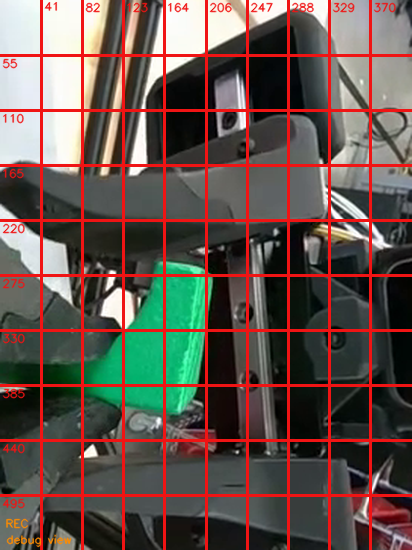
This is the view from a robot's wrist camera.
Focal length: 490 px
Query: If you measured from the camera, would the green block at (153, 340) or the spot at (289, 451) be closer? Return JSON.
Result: {"answer": "green block at (153, 340)"}
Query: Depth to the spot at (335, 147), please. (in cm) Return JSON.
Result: {"answer_cm": 16}
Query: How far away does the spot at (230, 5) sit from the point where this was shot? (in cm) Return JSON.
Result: {"answer_cm": 82}
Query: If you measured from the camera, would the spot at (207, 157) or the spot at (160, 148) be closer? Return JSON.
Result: {"answer": "spot at (207, 157)"}
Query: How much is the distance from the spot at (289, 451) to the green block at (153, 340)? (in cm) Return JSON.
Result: {"answer_cm": 7}
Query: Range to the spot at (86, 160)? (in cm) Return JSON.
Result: {"answer_cm": 63}
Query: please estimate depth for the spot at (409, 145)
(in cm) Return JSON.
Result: {"answer_cm": 503}
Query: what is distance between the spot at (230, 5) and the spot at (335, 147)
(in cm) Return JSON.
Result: {"answer_cm": 77}
